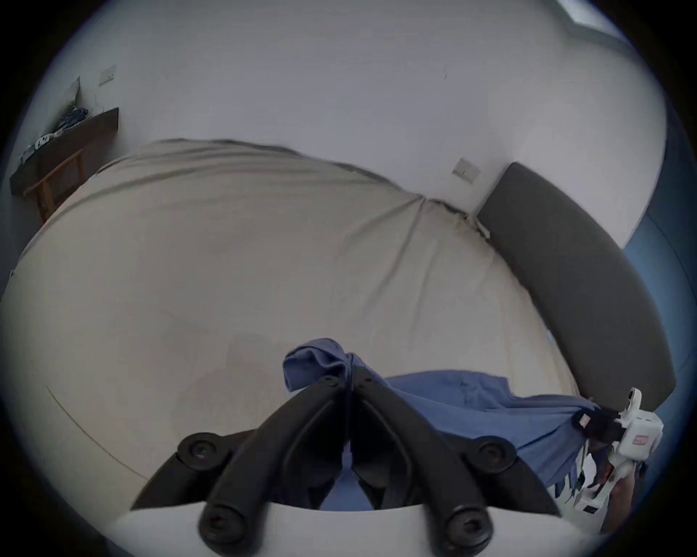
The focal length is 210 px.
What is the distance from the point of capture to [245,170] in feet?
1.812

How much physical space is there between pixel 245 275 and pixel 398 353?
27.7cm

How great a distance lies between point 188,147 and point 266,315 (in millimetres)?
862

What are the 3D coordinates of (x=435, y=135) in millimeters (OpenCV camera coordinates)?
(428, -710, 798)

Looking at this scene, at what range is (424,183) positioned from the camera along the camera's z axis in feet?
3.279

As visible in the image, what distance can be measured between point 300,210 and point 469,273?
548 mm

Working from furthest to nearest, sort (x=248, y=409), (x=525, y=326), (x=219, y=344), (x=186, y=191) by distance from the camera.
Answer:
(x=525, y=326) → (x=186, y=191) → (x=219, y=344) → (x=248, y=409)

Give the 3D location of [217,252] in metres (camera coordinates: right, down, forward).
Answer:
(-0.231, -0.047, 0.316)

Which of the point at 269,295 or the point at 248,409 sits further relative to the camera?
the point at 269,295

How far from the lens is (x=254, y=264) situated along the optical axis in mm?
330

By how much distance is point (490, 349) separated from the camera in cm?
39.3

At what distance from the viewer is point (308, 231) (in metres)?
0.443

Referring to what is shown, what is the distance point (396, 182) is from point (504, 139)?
0.731m

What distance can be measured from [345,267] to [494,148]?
1.177m

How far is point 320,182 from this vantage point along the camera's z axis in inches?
25.92

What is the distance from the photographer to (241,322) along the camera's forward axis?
0.257 metres

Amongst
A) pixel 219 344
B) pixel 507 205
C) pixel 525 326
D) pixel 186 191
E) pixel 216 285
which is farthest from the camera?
pixel 507 205

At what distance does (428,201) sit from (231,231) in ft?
3.297

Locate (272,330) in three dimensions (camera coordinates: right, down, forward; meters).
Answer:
(-0.106, 0.070, 0.268)

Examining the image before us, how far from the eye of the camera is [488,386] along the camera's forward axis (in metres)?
0.287

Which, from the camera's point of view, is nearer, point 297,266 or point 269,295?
point 269,295

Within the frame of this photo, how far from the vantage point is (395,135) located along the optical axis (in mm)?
804

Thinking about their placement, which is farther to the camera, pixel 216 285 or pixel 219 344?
pixel 216 285
